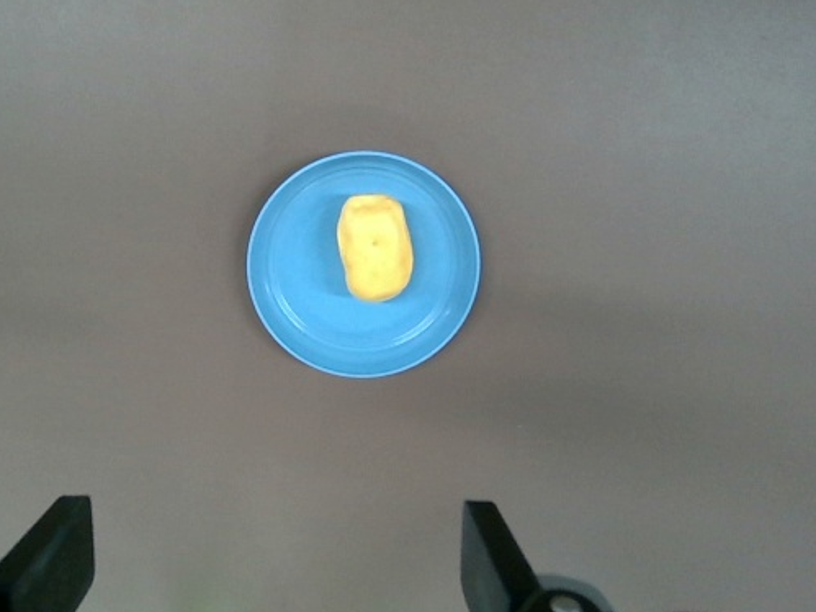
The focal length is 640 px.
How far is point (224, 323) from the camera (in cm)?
58.0
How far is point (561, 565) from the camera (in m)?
0.636
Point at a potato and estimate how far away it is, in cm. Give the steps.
Position in the image: (376, 256)
Edge pixels: (365, 194), (386, 300)
Apparent span = sqrt((386 - 365)^2 + (300 - 194)^2) = 108 px
Real span ≈ 8.7 cm
Depth = focal length * real span / apparent span = 640 * 8.7 / 108 = 51.6 cm
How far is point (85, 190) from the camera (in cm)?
55.2
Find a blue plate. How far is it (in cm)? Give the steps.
Position in the image: (347, 337)
Edge pixels: (247, 264), (479, 264)
Apparent span = 479 - 247 = 232 px
Real span ≈ 19.8 cm
Depth = focal length * real span / apparent span = 640 * 19.8 / 232 = 54.6 cm
